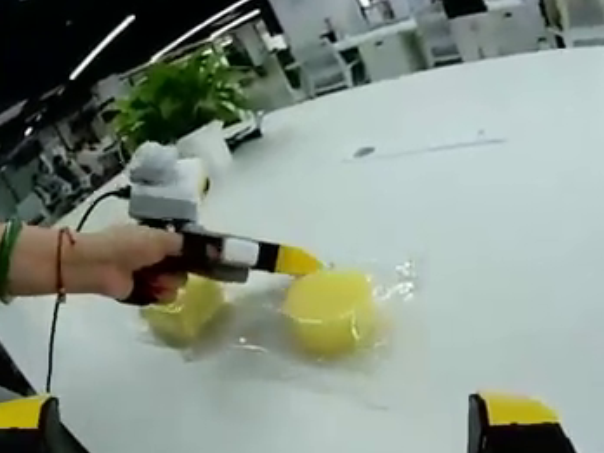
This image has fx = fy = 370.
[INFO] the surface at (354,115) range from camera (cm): 88
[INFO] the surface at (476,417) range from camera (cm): 9
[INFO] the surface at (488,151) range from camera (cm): 47
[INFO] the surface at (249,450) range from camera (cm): 23
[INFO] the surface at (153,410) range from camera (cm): 30
